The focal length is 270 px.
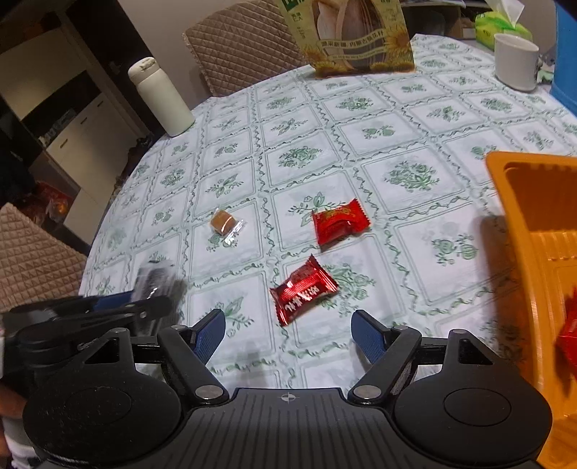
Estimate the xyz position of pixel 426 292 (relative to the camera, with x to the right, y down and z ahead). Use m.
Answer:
(0.101, 0.031, 0.177)

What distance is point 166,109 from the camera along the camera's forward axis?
0.45m

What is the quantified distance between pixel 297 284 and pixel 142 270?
15.3 centimetres

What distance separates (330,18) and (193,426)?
489 mm

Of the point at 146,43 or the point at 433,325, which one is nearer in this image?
the point at 433,325

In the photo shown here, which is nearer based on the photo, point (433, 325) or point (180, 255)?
point (433, 325)

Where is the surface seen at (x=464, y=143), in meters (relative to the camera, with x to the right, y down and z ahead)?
(0.197, -0.119, 0.236)

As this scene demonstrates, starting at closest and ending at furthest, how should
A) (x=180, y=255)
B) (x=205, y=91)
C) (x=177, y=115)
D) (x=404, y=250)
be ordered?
(x=404, y=250) < (x=180, y=255) < (x=177, y=115) < (x=205, y=91)

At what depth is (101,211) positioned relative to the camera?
191.0cm

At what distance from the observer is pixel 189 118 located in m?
0.49

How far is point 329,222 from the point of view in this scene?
0.22 meters

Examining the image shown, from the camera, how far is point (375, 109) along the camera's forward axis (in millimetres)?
318

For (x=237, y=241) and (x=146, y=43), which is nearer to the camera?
(x=237, y=241)

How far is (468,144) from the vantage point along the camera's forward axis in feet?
0.77

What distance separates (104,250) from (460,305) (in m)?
0.47

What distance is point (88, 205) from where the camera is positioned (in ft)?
5.77

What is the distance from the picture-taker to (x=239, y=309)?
0.737 feet

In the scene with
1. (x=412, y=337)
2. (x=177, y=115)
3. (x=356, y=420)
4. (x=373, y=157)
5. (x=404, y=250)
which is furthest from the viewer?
(x=177, y=115)

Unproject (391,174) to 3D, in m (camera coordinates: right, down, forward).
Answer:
(0.103, -0.074, 0.247)

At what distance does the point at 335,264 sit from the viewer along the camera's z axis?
0.22m

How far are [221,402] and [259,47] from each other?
3.886 feet

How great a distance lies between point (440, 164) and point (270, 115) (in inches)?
10.93

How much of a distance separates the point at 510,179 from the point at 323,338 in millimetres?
182
